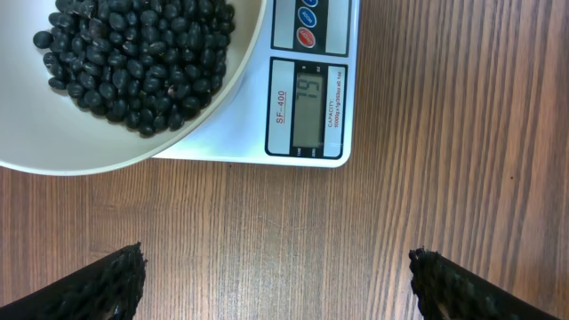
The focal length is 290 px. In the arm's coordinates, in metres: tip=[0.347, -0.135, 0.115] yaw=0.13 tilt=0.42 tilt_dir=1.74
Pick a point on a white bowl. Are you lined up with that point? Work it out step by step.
White bowl: pixel (58, 141)
Going straight down, the gripper lands at: (287, 199)
Gap right in the image: about -0.119 m
Gap up in the image: about 0.042 m
Image right, in the arm's axes = (cos(yaw), sin(yaw)) = (cos(0.13), sin(0.13)) = (0.992, 0.130)
Image up, in the arm's axes = (-sin(yaw), cos(yaw)) = (-0.130, 0.992)
Move = gap right * image right + gap up * image up = -0.119 * (0.992, 0.130) + 0.042 * (-0.130, 0.992) = (-0.124, 0.026) m
New position = tip + move = (0.347, -0.135) + (-0.124, 0.026) = (0.223, -0.109) m
Distance to move = sqrt((-0.124)^2 + 0.026^2) = 0.127 m
Lined up (within 0.02 m)? 0.127 >= 0.02, so no
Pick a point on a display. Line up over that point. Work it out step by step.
Display: pixel (307, 139)
Going straight down, the gripper lands at: (287, 199)
Gap right in the image: about 0.014 m
Gap up in the image: about 0.046 m
Image right, in the arm's axes = (cos(yaw), sin(yaw)) = (cos(0.13), sin(0.13)) = (0.992, 0.130)
Image up, in the arm's axes = (-sin(yaw), cos(yaw)) = (-0.130, 0.992)
Move = gap right * image right + gap up * image up = 0.014 * (0.992, 0.130) + 0.046 * (-0.130, 0.992) = (0.008, 0.047) m
New position = tip + move = (0.347, -0.135) + (0.008, 0.047) = (0.355, -0.088) m
Distance to move = sqrt(0.008^2 + 0.047^2) = 0.048 m
Lined up before moving (within 0.02 m)? 0.048 >= 0.02, so no
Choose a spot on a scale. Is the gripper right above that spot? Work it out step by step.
Scale: pixel (283, 124)
Going straight down, the gripper lands at: (287, 199)
Gap right in the image: about -0.003 m
Gap up in the image: about 0.056 m
Image right, in the arm's axes = (cos(yaw), sin(yaw)) = (cos(0.13), sin(0.13)) = (0.992, 0.130)
Image up, in the arm's axes = (-sin(yaw), cos(yaw)) = (-0.130, 0.992)
Move = gap right * image right + gap up * image up = -0.003 * (0.992, 0.130) + 0.056 * (-0.130, 0.992) = (-0.010, 0.055) m
New position = tip + move = (0.347, -0.135) + (-0.010, 0.055) = (0.337, -0.080) m
Distance to move = sqrt((-0.010)^2 + 0.055^2) = 0.056 m
Lined up (within 0.02 m)? 0.056 >= 0.02, so no
